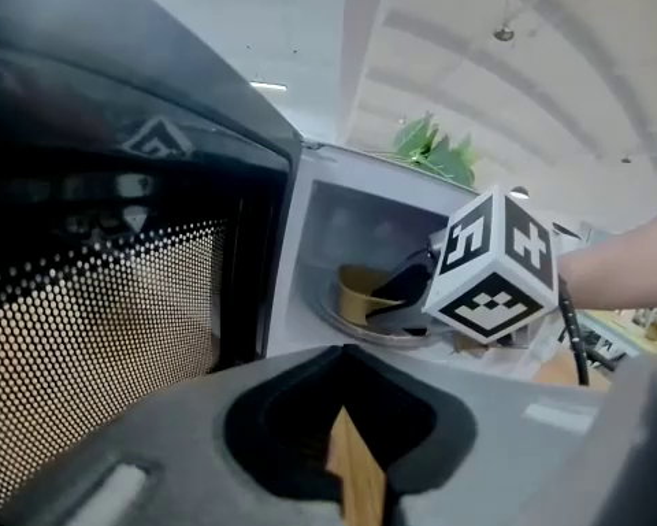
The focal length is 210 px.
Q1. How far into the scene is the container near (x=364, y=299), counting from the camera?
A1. 24.7 centimeters

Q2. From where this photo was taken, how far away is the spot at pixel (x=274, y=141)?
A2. 9.9 centimeters

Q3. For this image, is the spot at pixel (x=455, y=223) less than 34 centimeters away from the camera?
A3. yes

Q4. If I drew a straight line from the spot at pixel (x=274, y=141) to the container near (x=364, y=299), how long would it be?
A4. 19.8 centimeters

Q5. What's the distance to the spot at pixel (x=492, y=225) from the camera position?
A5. 10.2 centimeters

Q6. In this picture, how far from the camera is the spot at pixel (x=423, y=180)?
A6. 16.1 centimeters

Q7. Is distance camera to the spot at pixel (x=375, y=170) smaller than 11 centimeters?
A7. no

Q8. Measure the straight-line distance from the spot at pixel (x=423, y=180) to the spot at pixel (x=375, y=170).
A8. 4.4 centimeters

